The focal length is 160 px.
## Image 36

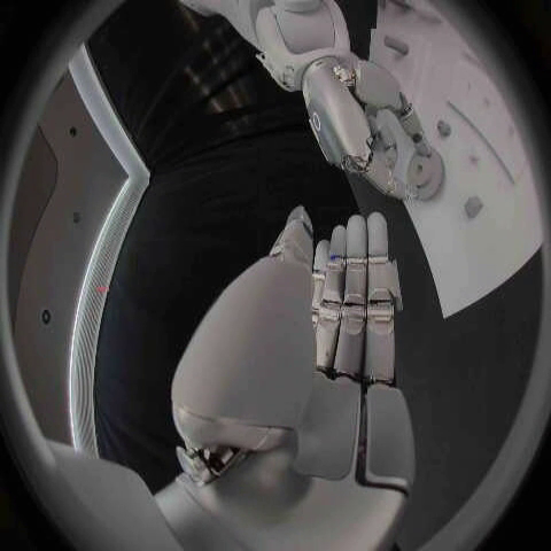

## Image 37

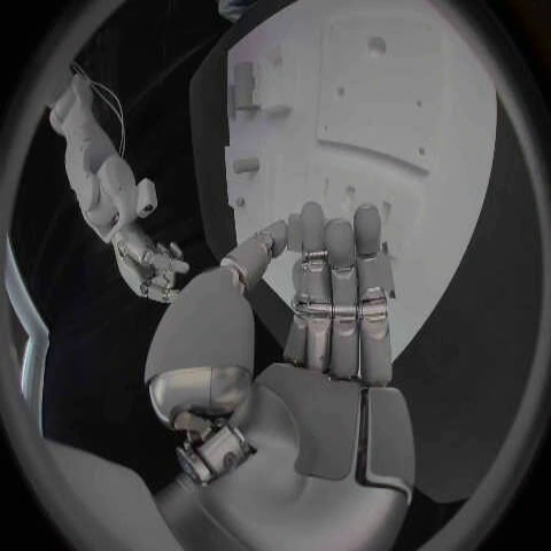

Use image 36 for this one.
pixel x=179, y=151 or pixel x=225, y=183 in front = Pixel x=225, y=183
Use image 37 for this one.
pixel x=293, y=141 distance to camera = 17 centimeters
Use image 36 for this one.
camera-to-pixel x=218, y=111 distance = 108 centimeters
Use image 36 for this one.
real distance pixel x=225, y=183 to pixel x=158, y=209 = 62 centimeters
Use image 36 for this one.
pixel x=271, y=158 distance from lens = 109 centimeters
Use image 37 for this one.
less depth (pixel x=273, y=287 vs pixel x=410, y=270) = Pixel x=410, y=270
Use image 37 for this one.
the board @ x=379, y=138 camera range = 10 centimeters
